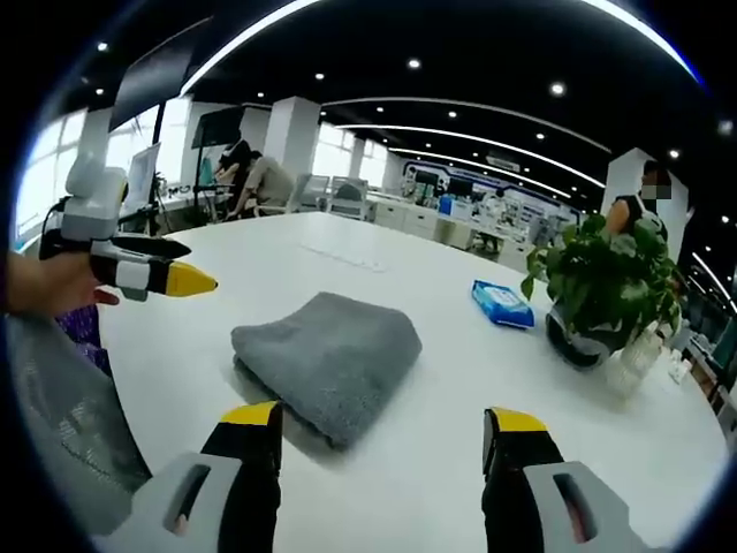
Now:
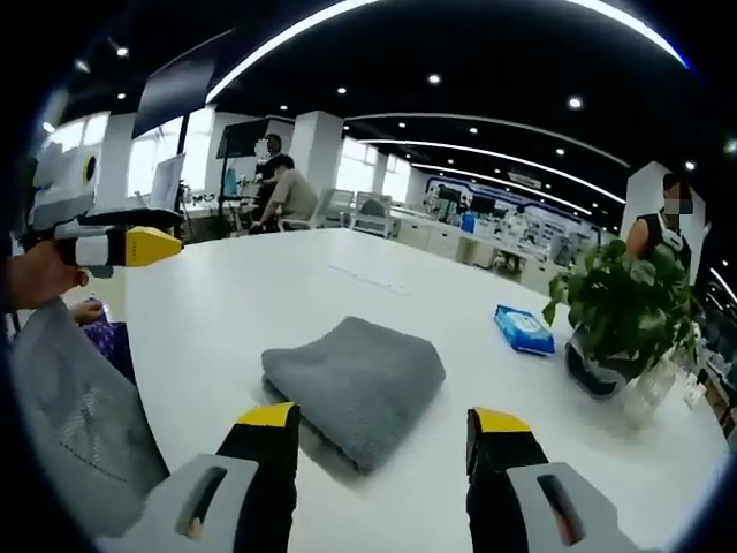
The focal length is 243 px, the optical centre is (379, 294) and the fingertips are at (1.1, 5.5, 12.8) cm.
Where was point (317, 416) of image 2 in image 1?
[287, 391]
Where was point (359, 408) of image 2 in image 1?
[333, 382]
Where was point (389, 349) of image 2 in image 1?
[363, 322]
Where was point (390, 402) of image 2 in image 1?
[365, 375]
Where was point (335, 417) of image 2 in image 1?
[307, 392]
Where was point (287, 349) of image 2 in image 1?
[258, 325]
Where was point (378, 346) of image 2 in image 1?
[351, 319]
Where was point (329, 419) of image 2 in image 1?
[301, 395]
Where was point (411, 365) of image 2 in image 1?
[386, 337]
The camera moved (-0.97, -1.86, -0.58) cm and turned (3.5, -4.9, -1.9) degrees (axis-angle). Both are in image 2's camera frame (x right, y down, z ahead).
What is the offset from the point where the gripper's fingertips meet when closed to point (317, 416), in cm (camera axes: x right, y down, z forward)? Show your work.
Same point in image 1: (287, 391)
Lens distortion: too large to triangulate
Depth by eye ≈ 20.7 cm
Right of the camera ≈ -6.0 cm
Down from the camera ≈ 11.7 cm
From the fingertips = (right, down, depth) − fingertips = (-6.0, 11.7, 20.7) − (1.1, 5.5, 12.8) = (-7.1, 6.2, 7.9) cm
Between the fingers? no
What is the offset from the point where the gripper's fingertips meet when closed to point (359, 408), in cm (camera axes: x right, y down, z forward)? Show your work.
Same point in image 1: (333, 382)
Lens distortion: too large to triangulate
Depth by eye ≈ 21.9 cm
Right of the camera ≈ -1.9 cm
Down from the camera ≈ 11.1 cm
From the fingertips = (right, down, depth) − fingertips = (-1.9, 11.1, 21.9) − (1.1, 5.5, 12.8) = (-3.0, 5.6, 9.1) cm
Between the fingers? no
